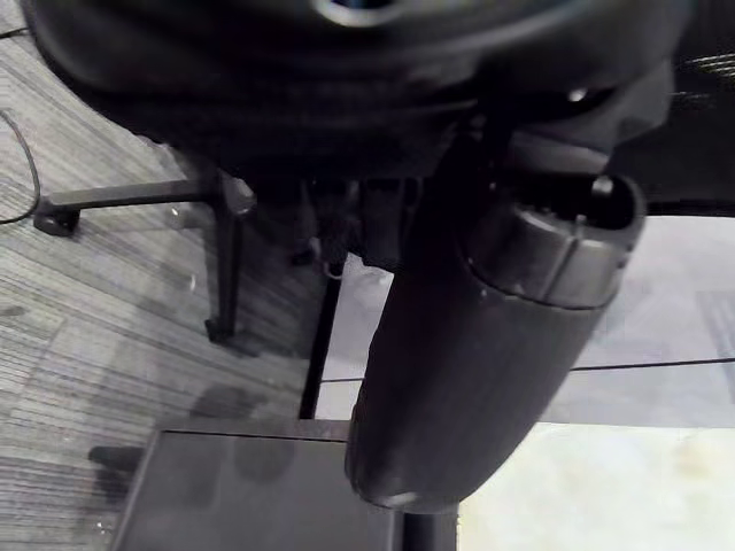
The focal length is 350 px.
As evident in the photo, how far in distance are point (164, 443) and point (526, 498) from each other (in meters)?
0.383

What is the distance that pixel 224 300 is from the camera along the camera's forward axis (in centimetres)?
73.0

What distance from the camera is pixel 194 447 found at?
34.8 cm

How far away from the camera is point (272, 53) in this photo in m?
0.042

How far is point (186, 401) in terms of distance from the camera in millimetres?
667

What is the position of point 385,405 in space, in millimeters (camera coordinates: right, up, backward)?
(0, -21, -63)

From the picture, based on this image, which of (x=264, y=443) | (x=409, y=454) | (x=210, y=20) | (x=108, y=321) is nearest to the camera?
(x=210, y=20)

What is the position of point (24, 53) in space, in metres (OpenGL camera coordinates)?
(-0.585, 0.383, -0.545)

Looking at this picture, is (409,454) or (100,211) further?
(100,211)

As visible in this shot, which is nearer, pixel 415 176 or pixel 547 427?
pixel 415 176

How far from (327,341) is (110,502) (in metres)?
0.594

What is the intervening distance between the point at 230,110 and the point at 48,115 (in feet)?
2.561

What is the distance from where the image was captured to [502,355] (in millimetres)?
50

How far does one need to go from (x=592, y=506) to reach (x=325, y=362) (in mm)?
897

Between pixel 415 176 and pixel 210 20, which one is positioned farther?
pixel 415 176

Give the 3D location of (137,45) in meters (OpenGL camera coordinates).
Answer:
(-0.030, 0.029, -0.042)

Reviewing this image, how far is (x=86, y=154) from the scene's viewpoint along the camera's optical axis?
60.1cm

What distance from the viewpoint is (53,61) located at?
0.151 feet

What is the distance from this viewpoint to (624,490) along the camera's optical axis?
0.153 m

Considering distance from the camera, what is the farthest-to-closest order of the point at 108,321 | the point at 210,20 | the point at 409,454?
the point at 108,321 → the point at 409,454 → the point at 210,20

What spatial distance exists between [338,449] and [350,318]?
79.6cm

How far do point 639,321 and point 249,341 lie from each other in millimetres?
793

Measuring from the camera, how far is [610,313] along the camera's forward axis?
649mm
